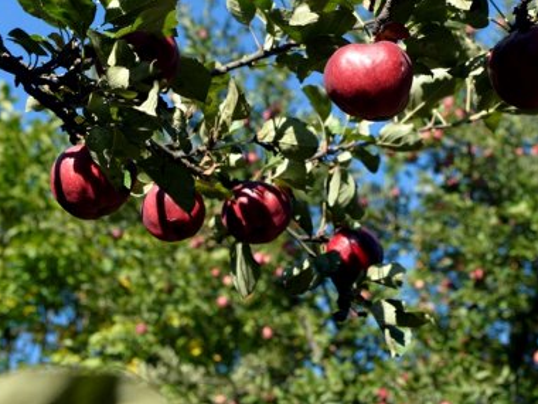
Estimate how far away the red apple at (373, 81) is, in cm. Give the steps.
Edges: (322, 79), (412, 79)
Physical span ≈ 7.1 cm
Span in the image = 412 − 322 = 90 px
Focal length ≈ 960 px
Depth = focal length × physical span ÷ span in the image = 960 × 7.1 ÷ 90 = 75.7 cm
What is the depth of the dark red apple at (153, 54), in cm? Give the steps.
Edges: (130, 32), (172, 78)
Physical span ≈ 4.8 cm
Span in the image = √((172 − 130)² + (78 − 32)²) = 62 px
Depth = focal length × physical span ÷ span in the image = 960 × 4.8 ÷ 62 = 74.3 cm
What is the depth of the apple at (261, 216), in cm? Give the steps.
Edges: (221, 212), (292, 212)
Physical span ≈ 6.5 cm
Span in the image = 292 − 221 = 71 px
Depth = focal length × physical span ÷ span in the image = 960 × 6.5 ÷ 71 = 87.9 cm
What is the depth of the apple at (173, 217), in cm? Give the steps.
Edges: (140, 213), (205, 213)
Physical span ≈ 6.0 cm
Span in the image = 205 − 140 = 65 px
Depth = focal length × physical span ÷ span in the image = 960 × 6.0 ÷ 65 = 88.6 cm
